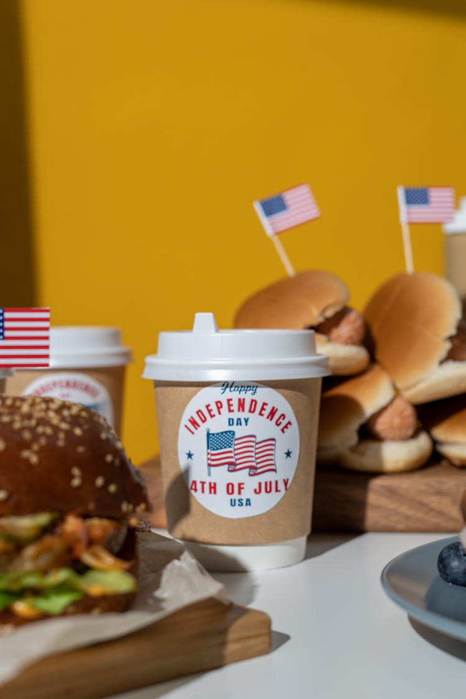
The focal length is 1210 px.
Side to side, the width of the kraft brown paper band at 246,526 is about 7.9 cm.
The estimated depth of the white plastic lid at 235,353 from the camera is 55.8 cm.
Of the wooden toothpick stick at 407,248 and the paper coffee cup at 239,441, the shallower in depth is the paper coffee cup.
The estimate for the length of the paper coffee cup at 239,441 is 11.2 cm.
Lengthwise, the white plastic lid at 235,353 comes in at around 8.4 cm.
